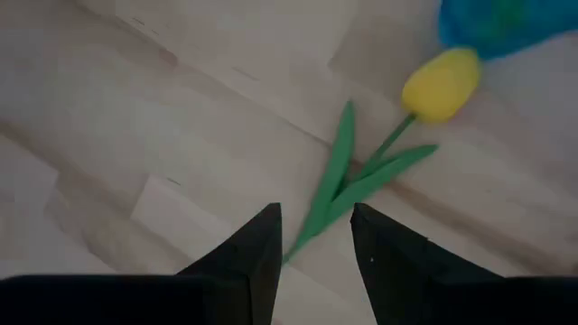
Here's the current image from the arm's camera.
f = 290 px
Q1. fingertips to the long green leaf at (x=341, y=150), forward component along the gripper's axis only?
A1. That'd be 99 mm.

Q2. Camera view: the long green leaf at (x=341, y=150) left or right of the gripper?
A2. Looks like right.

